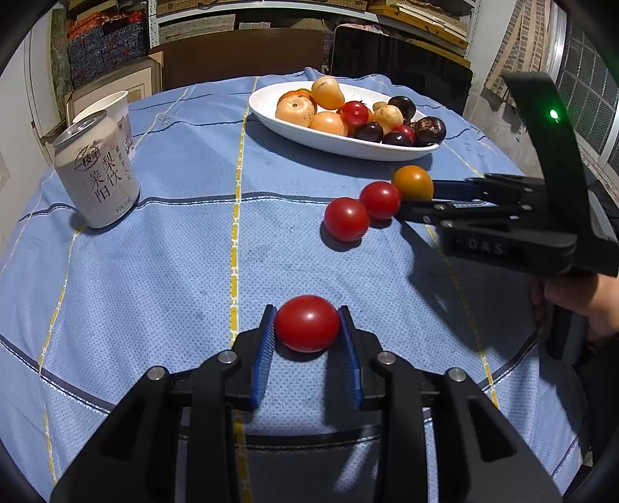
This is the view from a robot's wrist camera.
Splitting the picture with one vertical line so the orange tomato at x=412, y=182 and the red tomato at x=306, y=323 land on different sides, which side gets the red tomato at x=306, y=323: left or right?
left

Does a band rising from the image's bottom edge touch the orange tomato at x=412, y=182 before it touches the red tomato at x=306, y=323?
no

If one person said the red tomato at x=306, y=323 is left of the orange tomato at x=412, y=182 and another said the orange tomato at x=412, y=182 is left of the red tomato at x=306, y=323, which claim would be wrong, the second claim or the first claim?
the second claim

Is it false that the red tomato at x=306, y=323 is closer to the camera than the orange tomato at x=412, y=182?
no

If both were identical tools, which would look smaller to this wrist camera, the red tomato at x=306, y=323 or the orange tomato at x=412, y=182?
the orange tomato

